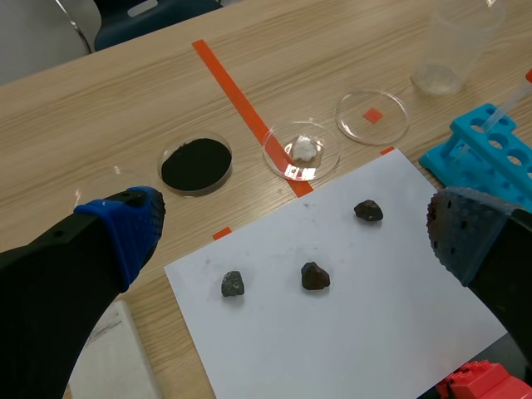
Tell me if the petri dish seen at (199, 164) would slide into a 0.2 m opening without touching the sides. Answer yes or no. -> yes
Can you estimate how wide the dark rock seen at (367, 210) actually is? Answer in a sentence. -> The span of the dark rock seen at (367, 210) from edge to edge is 0.023 m.
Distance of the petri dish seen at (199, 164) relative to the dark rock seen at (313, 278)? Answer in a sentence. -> The estimated distance from the petri dish seen at (199, 164) to the dark rock seen at (313, 278) is 0.188 m.
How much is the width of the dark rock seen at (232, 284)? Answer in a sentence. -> A gripper closing on the dark rock seen at (232, 284) needs an opening of about 0.020 m.
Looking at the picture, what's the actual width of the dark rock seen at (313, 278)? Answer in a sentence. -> The dark rock seen at (313, 278) has a width of 0.026 m.
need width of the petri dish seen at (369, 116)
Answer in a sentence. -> The physical width of the petri dish seen at (369, 116) comes out to 0.093 m.
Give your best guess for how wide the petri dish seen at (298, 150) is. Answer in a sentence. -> A gripper closing on the petri dish seen at (298, 150) needs an opening of about 0.091 m.
